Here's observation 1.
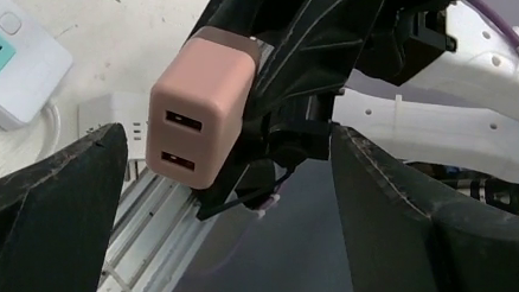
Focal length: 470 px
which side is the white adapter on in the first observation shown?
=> Left.
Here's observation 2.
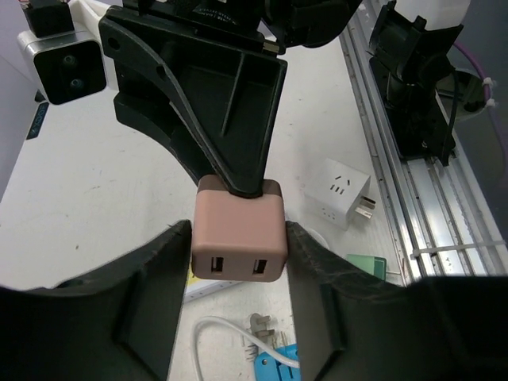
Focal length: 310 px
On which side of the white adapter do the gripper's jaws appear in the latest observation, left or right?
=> Left.
